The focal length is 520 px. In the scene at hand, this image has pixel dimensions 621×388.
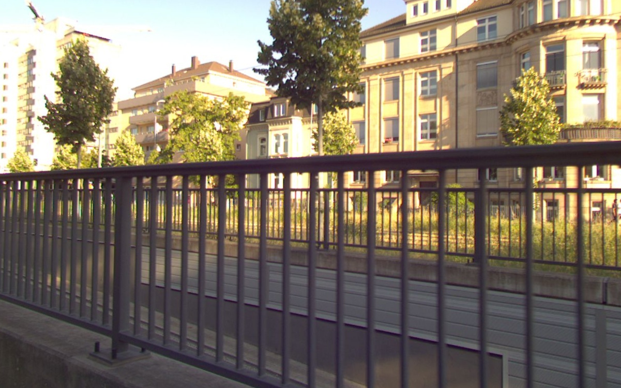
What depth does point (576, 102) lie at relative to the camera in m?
36.3

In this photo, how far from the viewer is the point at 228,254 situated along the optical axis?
380 inches

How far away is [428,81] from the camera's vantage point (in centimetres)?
4521

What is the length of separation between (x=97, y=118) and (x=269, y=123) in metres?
38.9

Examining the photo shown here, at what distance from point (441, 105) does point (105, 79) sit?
3286cm

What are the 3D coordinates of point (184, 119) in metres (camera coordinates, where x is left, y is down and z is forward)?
(13.54, -7.74, 54.30)

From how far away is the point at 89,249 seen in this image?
12.6 m

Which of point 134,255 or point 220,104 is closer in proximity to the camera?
point 134,255

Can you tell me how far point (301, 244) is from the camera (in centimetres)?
1055

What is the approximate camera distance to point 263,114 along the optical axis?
190 ft

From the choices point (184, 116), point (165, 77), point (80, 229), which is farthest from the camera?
point (165, 77)

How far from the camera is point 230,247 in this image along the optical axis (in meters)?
9.57

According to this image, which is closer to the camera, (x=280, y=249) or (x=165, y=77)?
(x=280, y=249)

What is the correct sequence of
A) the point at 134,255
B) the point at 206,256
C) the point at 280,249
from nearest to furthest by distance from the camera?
the point at 280,249
the point at 206,256
the point at 134,255

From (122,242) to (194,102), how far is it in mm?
46189

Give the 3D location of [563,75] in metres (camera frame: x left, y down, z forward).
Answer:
(-17.43, -7.94, 36.64)

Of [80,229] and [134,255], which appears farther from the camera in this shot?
[80,229]

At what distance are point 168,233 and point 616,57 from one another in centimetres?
3546

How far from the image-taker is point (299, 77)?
9753mm

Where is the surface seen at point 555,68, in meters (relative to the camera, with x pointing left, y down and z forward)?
(-20.35, -10.23, 44.24)

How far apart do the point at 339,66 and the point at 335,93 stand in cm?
76

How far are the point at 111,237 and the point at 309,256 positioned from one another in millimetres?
5901

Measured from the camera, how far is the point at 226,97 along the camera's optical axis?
55.1 metres
